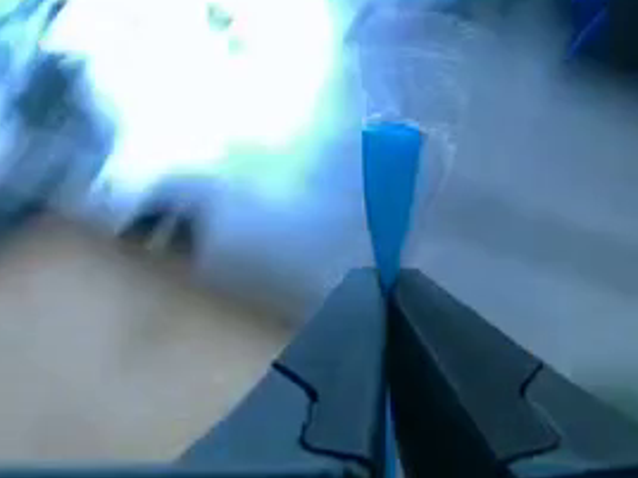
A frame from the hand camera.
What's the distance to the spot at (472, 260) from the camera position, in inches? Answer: 80
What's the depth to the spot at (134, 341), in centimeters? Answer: 59
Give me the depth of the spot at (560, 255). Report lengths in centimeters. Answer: 205
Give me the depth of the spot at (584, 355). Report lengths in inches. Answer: 69
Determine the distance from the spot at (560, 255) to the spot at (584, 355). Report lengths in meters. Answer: 0.36
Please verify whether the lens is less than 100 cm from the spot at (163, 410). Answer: yes
